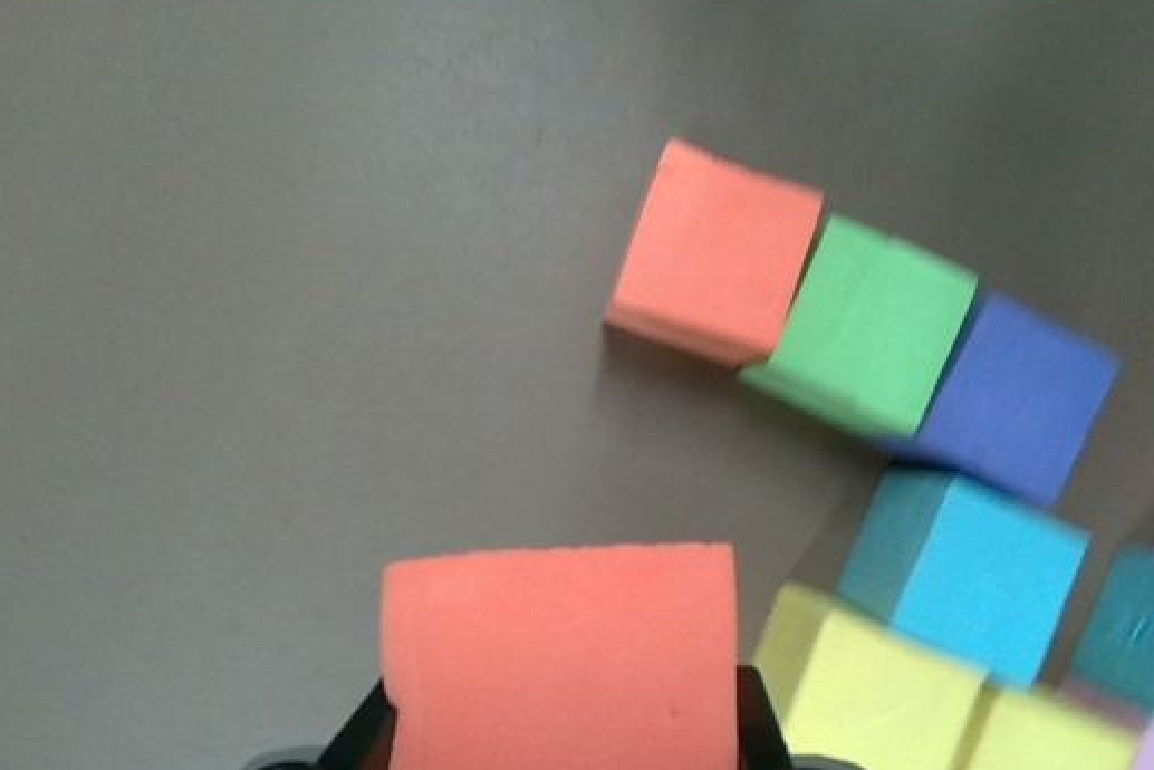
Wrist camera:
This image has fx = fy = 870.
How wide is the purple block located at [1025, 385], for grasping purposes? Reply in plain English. Roughly 59mm.
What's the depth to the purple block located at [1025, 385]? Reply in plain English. I'd estimate 316mm.
